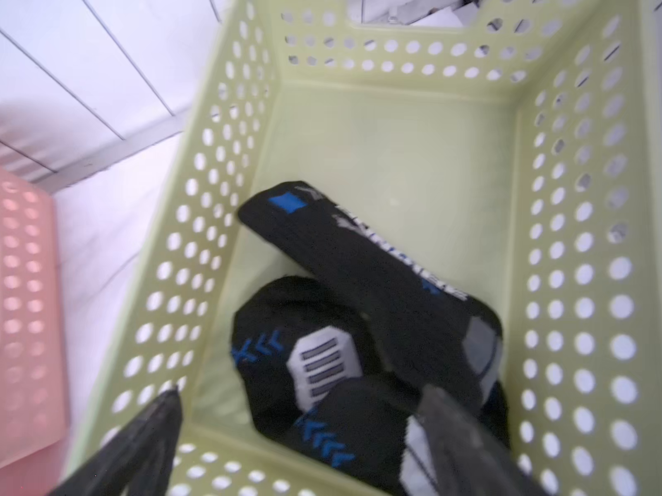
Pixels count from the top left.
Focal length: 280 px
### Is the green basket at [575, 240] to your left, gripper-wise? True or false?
false

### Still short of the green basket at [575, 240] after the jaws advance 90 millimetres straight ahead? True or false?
false

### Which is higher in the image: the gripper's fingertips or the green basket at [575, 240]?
the green basket at [575, 240]

